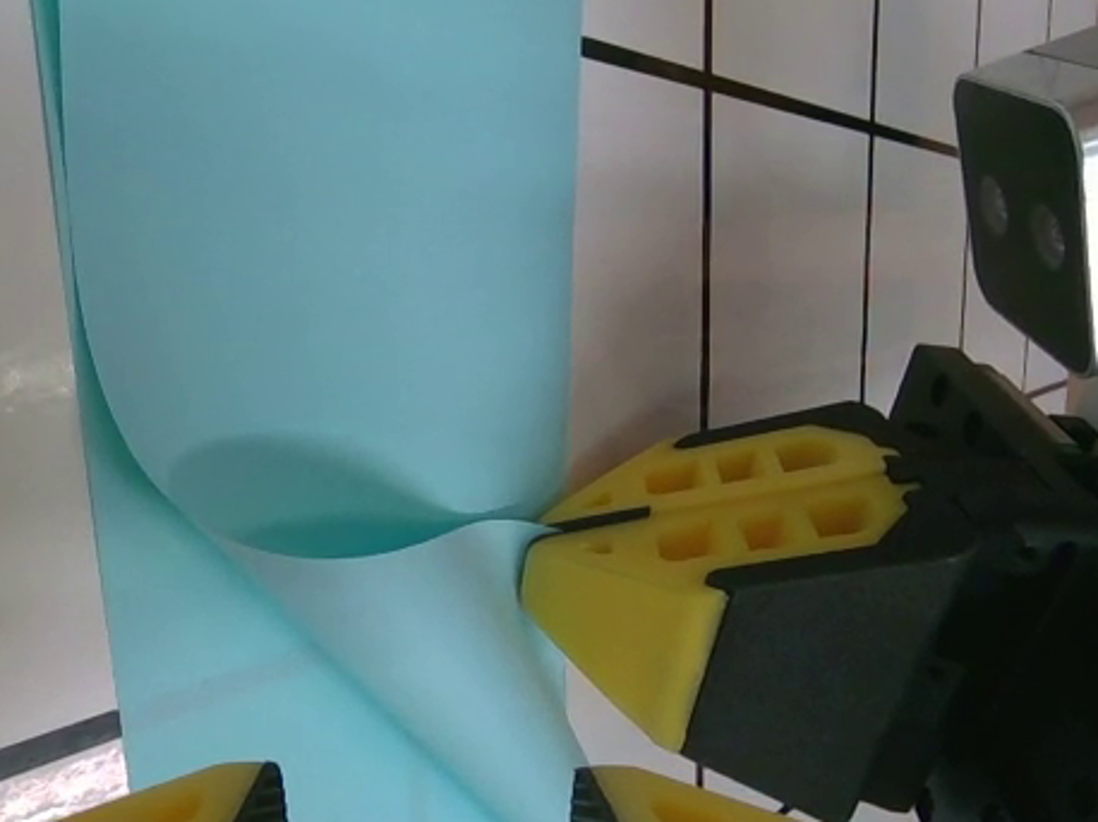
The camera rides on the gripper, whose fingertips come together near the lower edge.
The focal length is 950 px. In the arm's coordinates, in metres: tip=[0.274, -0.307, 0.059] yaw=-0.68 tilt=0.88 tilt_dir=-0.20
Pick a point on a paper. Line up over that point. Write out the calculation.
Paper: at (315, 85)
Going straight down, the gripper lands at: (159, 692)
Gap right in the picture ~ 0.026 m
Gap up in the picture ~ 0.084 m
Picture right, in the arm's axes = (cos(yaw), sin(yaw)) = (cos(-0.68), sin(-0.68)) = (0.778, -0.629)
Picture up, in the arm's axes = (-sin(yaw), cos(yaw)) = (0.629, 0.778)
Move = gap right * picture right + gap up * picture up = 0.026 * (0.778, -0.629) + 0.084 * (0.629, 0.778) = (0.073, 0.049) m
Target = tip + move = (0.274, -0.307) + (0.073, 0.049) = (0.347, -0.258) m
Distance to move = sqrt(0.073**2 + 0.049**2) = 0.088 m
Lined up to begin with (within 0.02 m)? 0.088 >= 0.02, so no
